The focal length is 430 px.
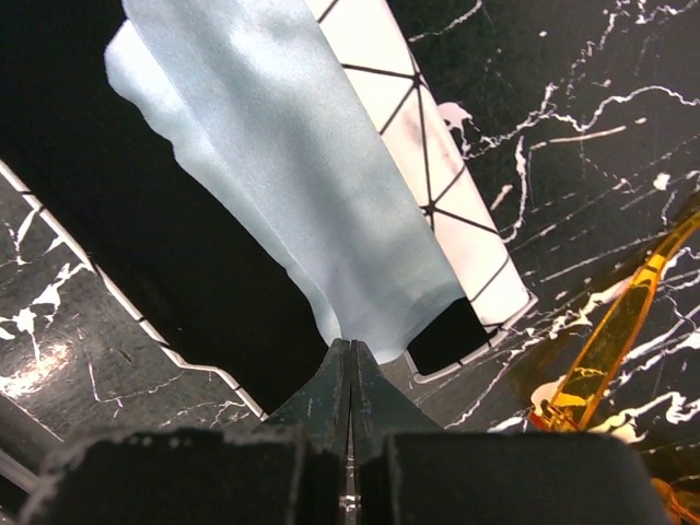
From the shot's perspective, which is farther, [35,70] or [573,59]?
[573,59]

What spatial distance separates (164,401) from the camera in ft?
0.57

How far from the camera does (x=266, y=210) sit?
13.7 cm

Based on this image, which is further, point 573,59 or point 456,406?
point 456,406

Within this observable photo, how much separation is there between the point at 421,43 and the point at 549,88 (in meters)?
0.05

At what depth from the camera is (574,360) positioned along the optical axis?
0.19 meters

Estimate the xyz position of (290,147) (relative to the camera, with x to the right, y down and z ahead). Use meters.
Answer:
(-0.020, -0.037, 0.133)

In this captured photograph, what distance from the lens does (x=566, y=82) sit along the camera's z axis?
146mm

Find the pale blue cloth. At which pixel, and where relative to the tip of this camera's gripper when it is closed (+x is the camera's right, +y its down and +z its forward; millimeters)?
(296,186), offset (-17, -45, -12)

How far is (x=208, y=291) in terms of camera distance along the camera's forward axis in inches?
5.51

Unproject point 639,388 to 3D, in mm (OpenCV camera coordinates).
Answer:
(135, 58, 201)

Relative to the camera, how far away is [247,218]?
0.14 m

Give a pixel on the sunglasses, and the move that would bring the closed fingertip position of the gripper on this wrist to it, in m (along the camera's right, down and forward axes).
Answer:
(613, 329), offset (0.108, 0.006, 0.024)

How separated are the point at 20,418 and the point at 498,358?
0.20 m

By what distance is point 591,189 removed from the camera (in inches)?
6.37

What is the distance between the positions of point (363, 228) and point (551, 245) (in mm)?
78

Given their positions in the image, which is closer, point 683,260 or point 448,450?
point 448,450

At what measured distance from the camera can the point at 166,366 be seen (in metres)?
0.17

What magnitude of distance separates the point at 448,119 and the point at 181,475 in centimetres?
14.1
